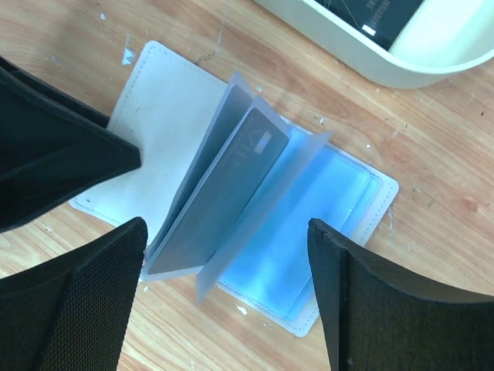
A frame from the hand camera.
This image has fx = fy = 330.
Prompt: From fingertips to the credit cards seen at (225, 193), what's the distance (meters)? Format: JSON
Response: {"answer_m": 0.016}

